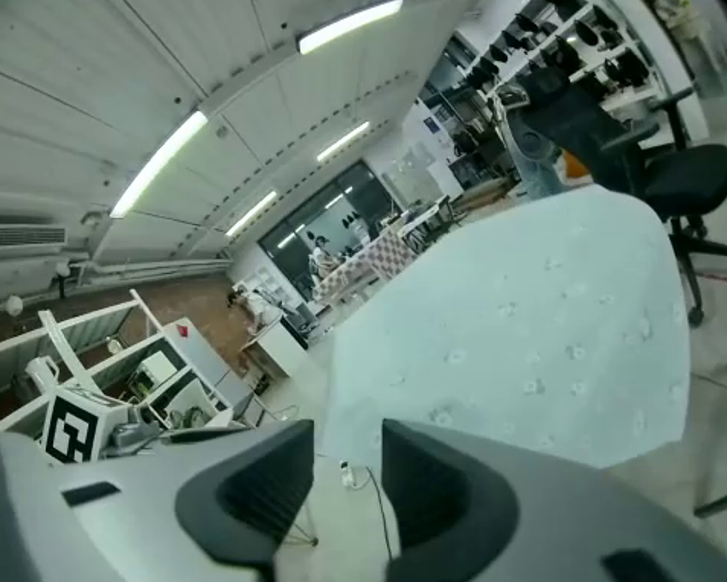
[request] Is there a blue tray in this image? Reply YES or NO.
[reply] NO
[request] For this image, determine the depth of the spot at (140, 214). Answer in m. No need to be exact. Just the number.
[reply] 2.0
[request] Give the pixel coordinates of any tablecloth. Not visible? Then just say N/A.
[reply] (528, 332)
